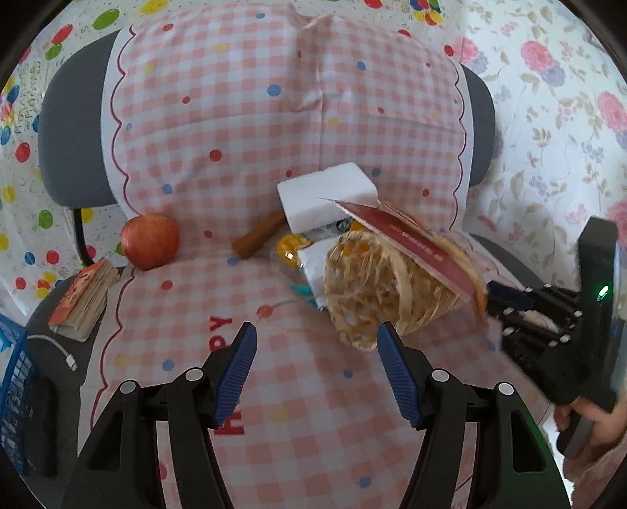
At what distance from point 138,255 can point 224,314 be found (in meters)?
0.143

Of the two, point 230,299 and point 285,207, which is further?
point 285,207

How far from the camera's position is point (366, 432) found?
13.5 cm

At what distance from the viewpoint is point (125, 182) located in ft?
0.733

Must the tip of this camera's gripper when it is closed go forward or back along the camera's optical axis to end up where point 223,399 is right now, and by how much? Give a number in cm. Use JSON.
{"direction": "back", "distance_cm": 6.3}

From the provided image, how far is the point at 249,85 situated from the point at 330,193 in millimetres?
157

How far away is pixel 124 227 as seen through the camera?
230mm

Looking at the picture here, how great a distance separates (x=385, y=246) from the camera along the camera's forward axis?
0.494 feet

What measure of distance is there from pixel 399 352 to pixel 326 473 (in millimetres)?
103

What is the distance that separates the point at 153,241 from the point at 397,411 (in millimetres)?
304

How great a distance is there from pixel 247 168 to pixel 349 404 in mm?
262

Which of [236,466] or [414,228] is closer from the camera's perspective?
[236,466]

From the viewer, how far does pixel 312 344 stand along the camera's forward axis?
0.622 ft

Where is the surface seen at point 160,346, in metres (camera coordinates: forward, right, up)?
(0.177, -0.140, -0.072)

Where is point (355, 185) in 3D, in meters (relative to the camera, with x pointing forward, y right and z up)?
(0.253, 0.044, 0.090)

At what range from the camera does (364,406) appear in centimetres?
15.2

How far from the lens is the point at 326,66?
0.224 m

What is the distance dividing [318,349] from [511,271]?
0.376 meters

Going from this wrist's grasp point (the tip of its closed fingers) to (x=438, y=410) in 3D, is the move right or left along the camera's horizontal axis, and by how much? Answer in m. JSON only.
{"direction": "right", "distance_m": 0.036}

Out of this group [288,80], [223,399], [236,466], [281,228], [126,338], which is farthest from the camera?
[281,228]

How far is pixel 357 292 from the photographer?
0.216 m

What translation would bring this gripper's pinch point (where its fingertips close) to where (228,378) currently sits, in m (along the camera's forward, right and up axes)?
(-0.056, -0.031, -0.005)

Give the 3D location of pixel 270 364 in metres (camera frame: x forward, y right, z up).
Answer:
(0.173, -0.034, -0.075)

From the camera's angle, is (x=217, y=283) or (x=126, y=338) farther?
(x=217, y=283)

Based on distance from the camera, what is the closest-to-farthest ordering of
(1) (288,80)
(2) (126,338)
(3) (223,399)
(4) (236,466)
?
(3) (223,399), (4) (236,466), (2) (126,338), (1) (288,80)

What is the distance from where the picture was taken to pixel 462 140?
333 millimetres

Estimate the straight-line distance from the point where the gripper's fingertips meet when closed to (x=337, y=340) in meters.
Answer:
0.079
